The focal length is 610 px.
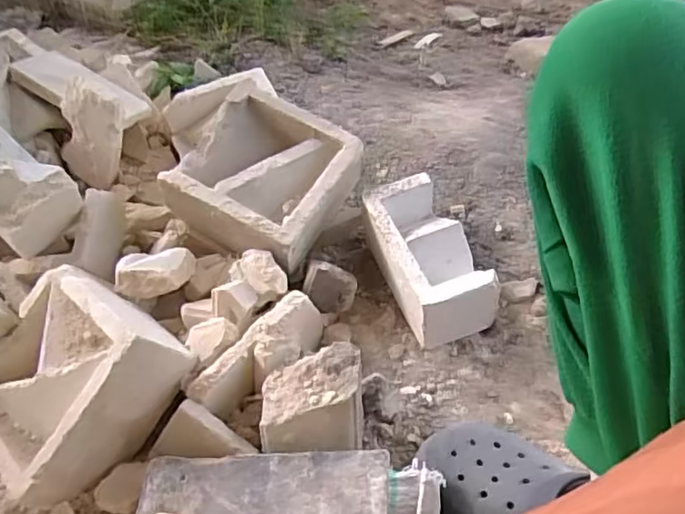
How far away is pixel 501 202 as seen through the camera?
897 millimetres

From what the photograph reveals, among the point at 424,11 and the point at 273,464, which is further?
the point at 424,11

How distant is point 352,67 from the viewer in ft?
3.905

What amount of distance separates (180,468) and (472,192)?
0.555 m

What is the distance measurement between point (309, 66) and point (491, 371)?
699 millimetres

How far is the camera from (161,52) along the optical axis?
4.006ft

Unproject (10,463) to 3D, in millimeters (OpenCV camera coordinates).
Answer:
(-334, 208, 620)

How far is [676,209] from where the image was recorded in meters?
0.341

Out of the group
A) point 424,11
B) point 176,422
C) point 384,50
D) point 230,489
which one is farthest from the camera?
point 424,11

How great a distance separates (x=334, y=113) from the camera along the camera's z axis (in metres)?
1.056

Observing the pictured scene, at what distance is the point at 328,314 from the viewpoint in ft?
2.537

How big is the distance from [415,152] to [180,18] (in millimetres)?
595

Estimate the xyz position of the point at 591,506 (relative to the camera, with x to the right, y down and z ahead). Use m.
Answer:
(0.144, 0.144, 0.349)

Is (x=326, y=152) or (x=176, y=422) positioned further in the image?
(x=326, y=152)

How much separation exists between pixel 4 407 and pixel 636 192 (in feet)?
2.200

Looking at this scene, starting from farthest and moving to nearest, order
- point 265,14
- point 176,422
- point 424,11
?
point 424,11
point 265,14
point 176,422

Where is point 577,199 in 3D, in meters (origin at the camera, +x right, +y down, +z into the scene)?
(0.144, -0.035, 0.368)

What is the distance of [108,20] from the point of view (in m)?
1.247

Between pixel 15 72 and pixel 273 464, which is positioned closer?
pixel 273 464

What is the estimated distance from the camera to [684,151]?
0.337 meters

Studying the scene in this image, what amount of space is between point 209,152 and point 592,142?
1.844 feet

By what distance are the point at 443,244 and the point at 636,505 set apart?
17.71 inches

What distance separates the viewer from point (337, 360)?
64.5 centimetres
